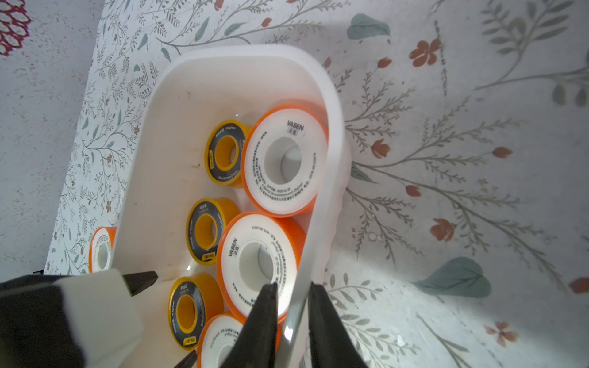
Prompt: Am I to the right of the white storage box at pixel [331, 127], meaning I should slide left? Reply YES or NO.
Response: NO

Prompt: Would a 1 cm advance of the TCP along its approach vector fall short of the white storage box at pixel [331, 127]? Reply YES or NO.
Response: YES

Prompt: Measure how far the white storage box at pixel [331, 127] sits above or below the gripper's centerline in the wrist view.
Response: 6.8 cm up

